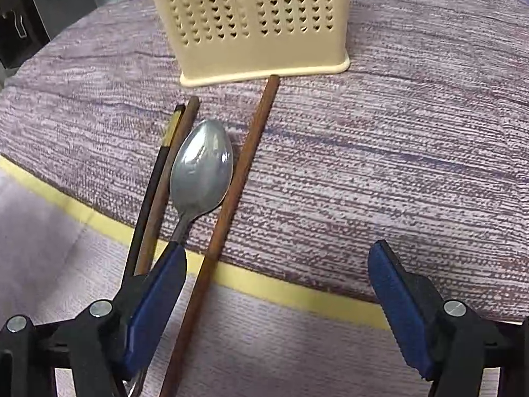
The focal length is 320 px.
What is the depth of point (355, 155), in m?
0.174
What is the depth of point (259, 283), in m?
0.133
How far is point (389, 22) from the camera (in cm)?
27.4
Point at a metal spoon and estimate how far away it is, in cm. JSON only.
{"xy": [202, 168], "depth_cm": 15.9}
